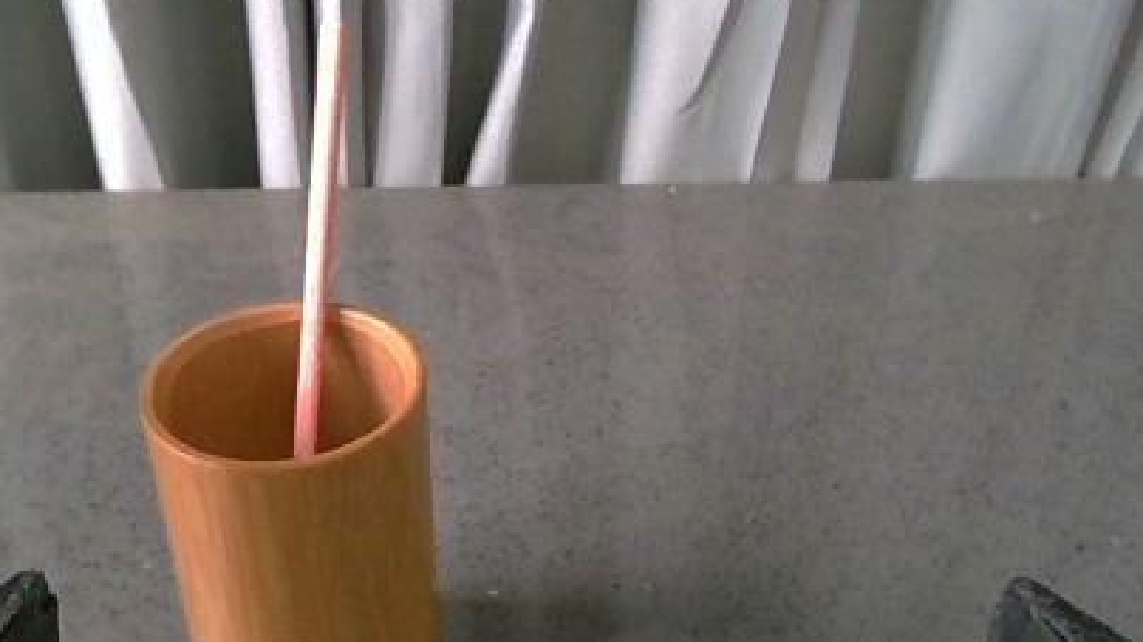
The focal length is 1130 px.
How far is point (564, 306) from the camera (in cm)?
59.2
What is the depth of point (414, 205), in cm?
69.3
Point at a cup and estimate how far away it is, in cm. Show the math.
Position in the image: (301, 555)
Opposite edges: (169, 548), (432, 535)
Size in the image = sqrt((432 - 169)^2 + (548 - 535)^2) = 263 px
Actual size ≈ 7.6 cm
Distance from the camera = focal length * actual size / size in the image = 1130 * 7.6 / 263 = 32.7 cm
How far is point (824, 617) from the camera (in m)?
0.410
